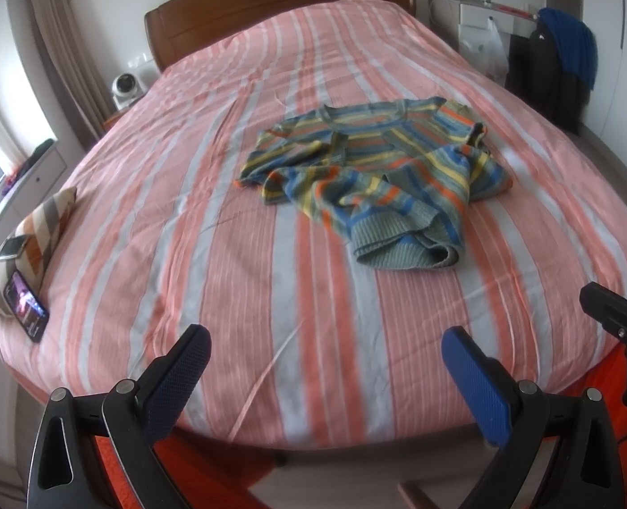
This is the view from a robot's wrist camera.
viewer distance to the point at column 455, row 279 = 24.8 cm.
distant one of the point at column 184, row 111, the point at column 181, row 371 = The point at column 184, row 111.
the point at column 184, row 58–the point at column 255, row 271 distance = 182.3 cm.
